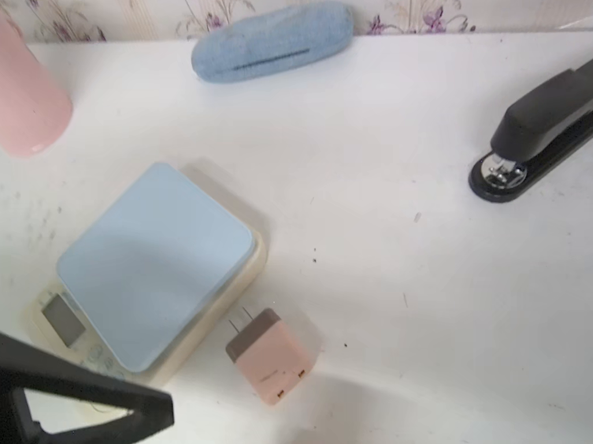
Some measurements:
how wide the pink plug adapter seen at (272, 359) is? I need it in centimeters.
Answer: 4.0
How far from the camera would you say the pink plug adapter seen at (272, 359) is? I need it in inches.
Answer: 9.7
